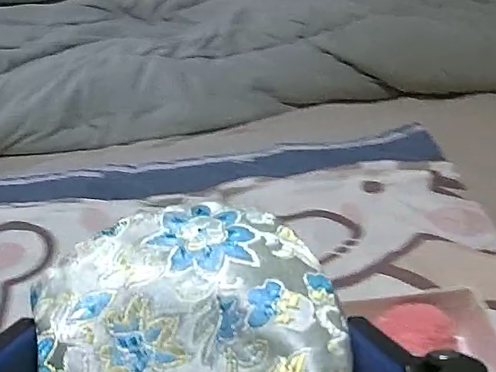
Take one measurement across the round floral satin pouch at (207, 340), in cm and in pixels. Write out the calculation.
Real span ≈ 6.8 cm
Opposite edges: (37, 340), (350, 340)
Span in the image = 350 − 37 = 313 px
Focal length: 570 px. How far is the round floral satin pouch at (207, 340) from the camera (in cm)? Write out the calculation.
Distance = focal length × real span ÷ span in the image = 570 × 6.8 ÷ 313 = 12.4 cm
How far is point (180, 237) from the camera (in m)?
0.130
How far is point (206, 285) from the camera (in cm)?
12.0
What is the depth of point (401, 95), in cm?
81.1
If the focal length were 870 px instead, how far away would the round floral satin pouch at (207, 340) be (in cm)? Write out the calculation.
Distance = focal length × real span ÷ span in the image = 870 × 6.8 ÷ 313 = 18.9 cm
